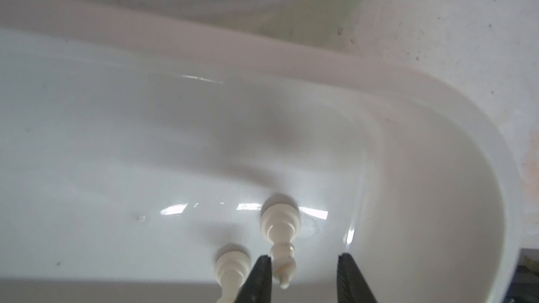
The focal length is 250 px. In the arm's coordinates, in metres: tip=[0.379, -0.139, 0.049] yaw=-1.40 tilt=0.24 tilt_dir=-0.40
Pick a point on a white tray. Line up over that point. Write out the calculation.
White tray: at (460, 107)
Where the gripper would land: (297, 234)
Offset right in the picture ≈ 0.029 m
Offset up in the picture ≈ 0.065 m
Picture right, in the arm's axes = (cos(yaw), sin(yaw)) = (cos(-1.40), sin(-1.40)) = (0.170, -0.985)
Picture up, in the arm's axes = (-sin(yaw), cos(yaw)) = (0.985, 0.170)
Move = offset right * picture right + offset up * picture up = 0.029 * (0.170, -0.985) + 0.065 * (0.985, 0.170) = (0.069, -0.018) m
Target = tip + move = (0.379, -0.139) + (0.069, -0.018) = (0.448, -0.157) m
Length of the move = sqrt(0.069^2 + (-0.018)^2) = 0.071 m
Lined up already (within 0.02 m)? 0.071 >= 0.02, so no
